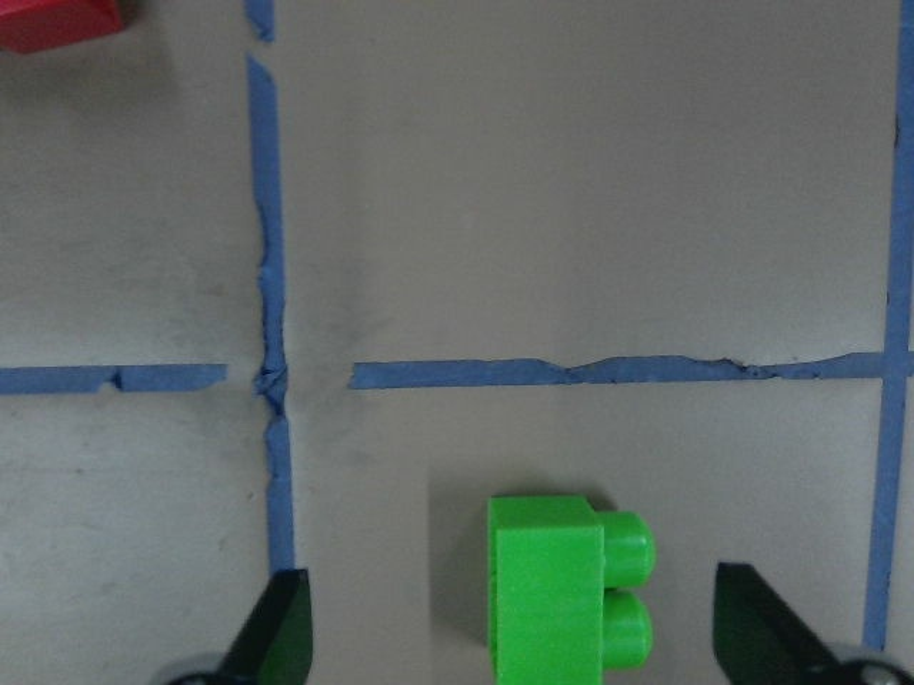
Question: Align with the green block at [563, 627]: left or right?
Answer: Right

Question: Teleop check — nudging the hand 5.7 inches forward, would it still be short of the green block at [563, 627]? True or false?
Answer: False

Question: Compute the distance from the fingertips to the red block at [33, 24]. Give it in inches.
Answer: 9 inches

